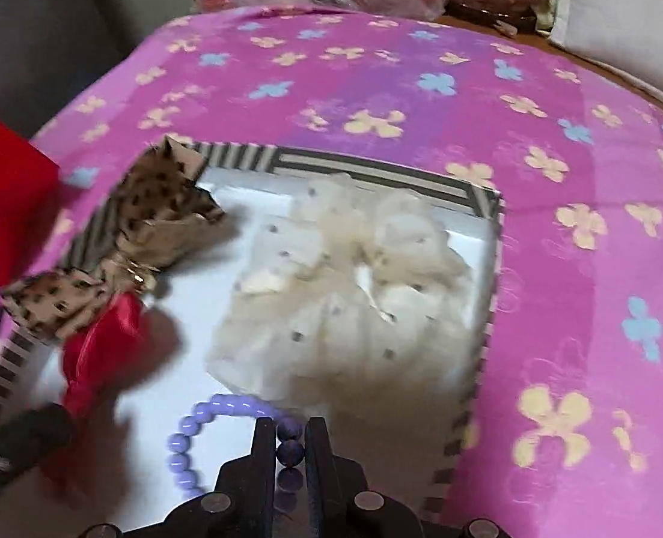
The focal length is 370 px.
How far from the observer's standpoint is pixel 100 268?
0.574 ft

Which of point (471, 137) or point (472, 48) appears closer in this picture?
point (471, 137)

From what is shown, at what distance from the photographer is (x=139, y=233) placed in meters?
0.17

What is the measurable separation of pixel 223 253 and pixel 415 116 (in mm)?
190

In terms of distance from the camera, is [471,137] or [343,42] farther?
[343,42]

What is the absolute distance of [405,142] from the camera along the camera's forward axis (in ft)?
0.85

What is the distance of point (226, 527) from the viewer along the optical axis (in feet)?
0.20

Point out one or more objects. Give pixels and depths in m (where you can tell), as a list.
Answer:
- red satin bow (105, 349): 0.149 m
- purple bead bracelet (207, 427)
- striped-rim box (375, 169): 0.192 m
- leopard-print bow (135, 235): 0.172 m
- cream dotted scrunchie (339, 295): 0.148 m

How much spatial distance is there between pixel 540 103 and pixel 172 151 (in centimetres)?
33.2

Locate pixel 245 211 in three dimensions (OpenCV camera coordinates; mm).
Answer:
(-52, -37, 225)

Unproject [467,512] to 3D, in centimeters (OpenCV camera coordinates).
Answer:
(6.1, 9.6, 12.2)

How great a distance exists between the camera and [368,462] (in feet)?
0.45

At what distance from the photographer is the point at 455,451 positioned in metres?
0.11

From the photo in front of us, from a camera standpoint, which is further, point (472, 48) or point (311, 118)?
point (472, 48)

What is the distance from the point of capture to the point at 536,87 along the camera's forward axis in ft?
1.04

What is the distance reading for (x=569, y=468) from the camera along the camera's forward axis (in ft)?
0.41

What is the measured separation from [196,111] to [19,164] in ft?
0.58

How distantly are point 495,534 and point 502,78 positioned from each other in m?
0.40
